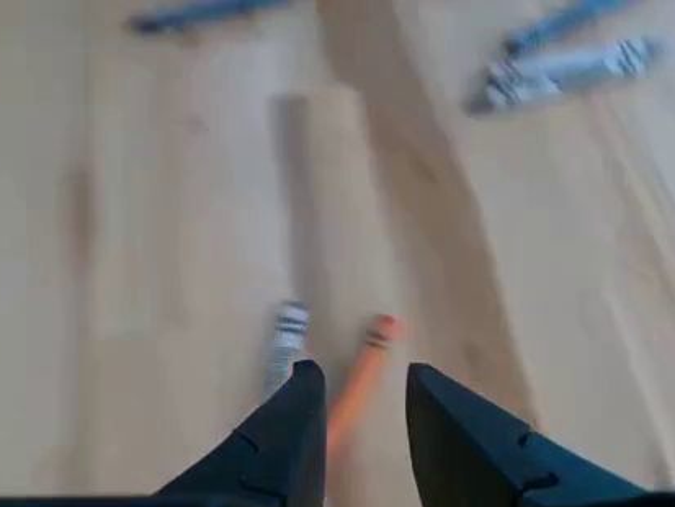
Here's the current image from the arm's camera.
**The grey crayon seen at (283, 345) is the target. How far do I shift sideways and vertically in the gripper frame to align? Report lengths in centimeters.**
left: 2.7, down: 4.2

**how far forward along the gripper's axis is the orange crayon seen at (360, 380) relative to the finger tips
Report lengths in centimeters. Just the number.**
9.2

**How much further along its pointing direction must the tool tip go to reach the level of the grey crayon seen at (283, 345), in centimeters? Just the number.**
10.5

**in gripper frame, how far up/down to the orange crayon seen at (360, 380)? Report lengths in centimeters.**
down: 5.1

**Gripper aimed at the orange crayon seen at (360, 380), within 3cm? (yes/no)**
no

